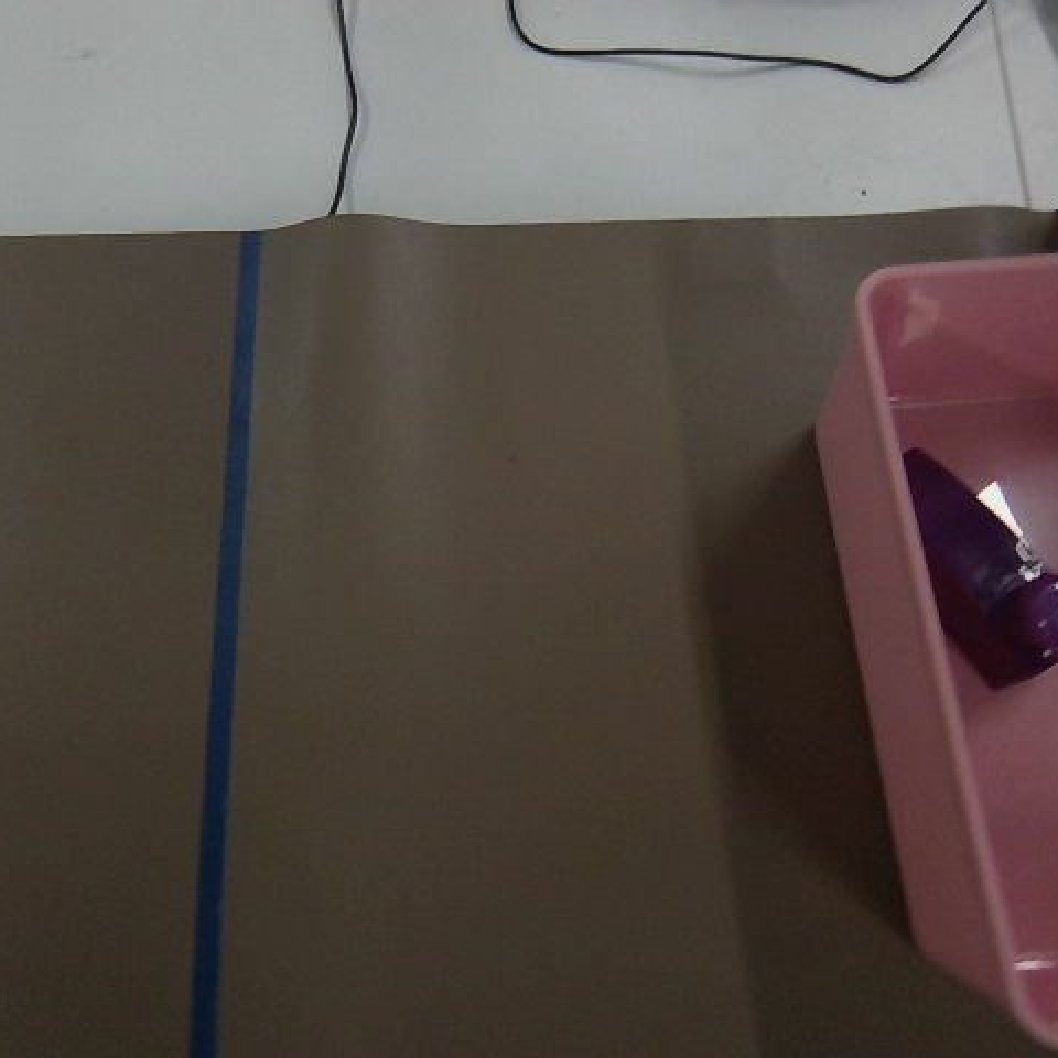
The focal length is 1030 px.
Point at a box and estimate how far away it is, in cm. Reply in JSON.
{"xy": [1037, 373], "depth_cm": 40.9}
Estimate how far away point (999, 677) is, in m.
0.38
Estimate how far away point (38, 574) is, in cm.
43.5
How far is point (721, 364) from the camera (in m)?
0.44
